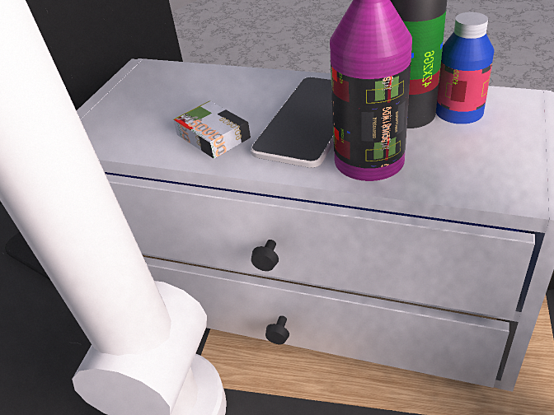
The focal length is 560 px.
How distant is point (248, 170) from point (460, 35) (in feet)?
0.786

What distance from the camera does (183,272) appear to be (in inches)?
25.83

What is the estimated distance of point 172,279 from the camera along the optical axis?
2.204 ft

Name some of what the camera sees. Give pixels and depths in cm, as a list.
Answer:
- bottle [465, 70]: 53.6 cm
- box [212, 128]: 57.5 cm
- phone [300, 127]: 58.5 cm

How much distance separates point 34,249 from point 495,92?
489 mm

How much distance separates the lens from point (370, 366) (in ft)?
2.208

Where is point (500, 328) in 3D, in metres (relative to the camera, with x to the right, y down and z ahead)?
(0.222, 0.120, 0.552)

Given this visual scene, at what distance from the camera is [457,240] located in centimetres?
49.1

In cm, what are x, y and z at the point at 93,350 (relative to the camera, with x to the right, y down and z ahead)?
(-17.0, 13.3, 53.3)

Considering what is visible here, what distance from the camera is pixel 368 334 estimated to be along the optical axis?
0.623 meters

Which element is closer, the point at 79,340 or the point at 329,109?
the point at 329,109

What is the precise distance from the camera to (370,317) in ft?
1.975

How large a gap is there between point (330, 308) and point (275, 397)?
0.134 meters

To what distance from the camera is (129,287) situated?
48.0 centimetres

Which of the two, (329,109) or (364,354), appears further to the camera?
(364,354)

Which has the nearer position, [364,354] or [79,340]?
[364,354]

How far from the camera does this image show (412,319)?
22.91 inches

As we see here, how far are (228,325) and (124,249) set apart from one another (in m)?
0.269
